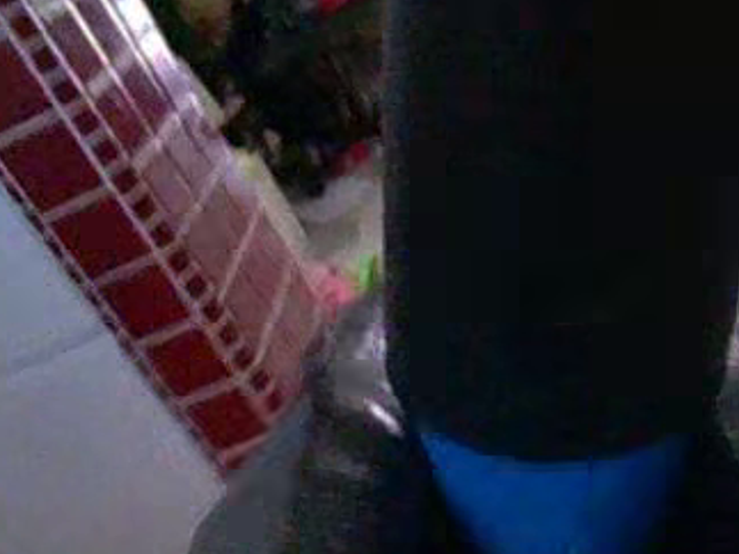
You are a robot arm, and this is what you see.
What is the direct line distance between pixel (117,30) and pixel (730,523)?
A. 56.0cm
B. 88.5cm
A
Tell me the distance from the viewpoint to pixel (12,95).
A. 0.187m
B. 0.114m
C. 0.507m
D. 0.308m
C
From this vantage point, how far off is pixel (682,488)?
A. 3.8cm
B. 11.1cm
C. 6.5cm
C
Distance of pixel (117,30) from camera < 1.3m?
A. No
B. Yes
B
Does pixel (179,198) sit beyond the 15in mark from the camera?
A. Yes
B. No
A
